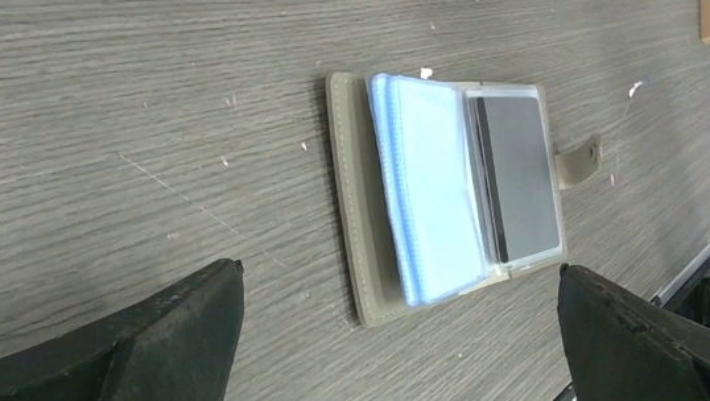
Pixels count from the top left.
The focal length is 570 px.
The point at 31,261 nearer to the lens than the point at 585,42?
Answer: yes
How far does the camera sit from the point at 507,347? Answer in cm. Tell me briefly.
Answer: 29.0 cm.
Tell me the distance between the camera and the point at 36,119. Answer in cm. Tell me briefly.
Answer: I'd say 17.3 cm.
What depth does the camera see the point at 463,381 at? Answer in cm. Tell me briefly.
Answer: 26.8 cm, roughly.
